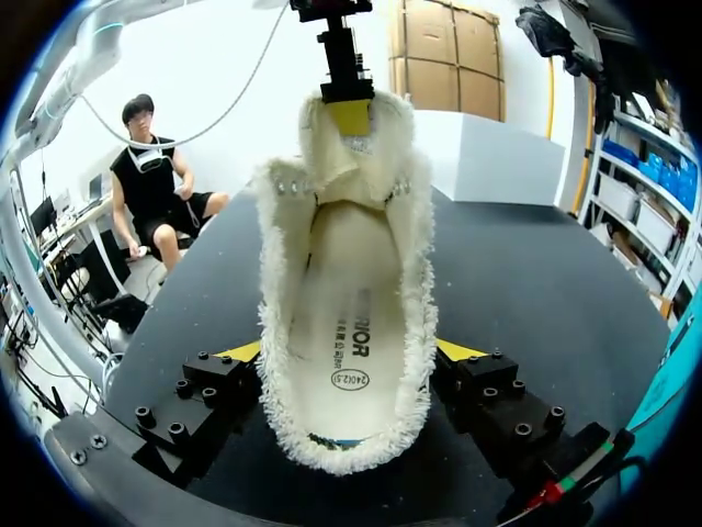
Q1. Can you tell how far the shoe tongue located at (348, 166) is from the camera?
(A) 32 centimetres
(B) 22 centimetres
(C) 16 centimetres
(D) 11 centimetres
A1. C

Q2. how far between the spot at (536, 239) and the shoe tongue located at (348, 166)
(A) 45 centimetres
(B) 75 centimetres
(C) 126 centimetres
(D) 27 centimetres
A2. D

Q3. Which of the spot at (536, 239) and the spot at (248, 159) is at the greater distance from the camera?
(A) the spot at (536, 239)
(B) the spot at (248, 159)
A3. B

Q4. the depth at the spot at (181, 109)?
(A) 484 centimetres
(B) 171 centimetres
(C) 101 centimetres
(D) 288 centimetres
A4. C

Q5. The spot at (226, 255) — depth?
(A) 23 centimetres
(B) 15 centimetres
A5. A

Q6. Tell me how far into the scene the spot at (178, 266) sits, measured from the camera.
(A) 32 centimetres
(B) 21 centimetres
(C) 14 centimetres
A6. B

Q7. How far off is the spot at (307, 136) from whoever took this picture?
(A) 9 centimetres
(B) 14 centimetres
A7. B

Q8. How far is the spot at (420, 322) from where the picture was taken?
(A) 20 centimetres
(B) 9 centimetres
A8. B

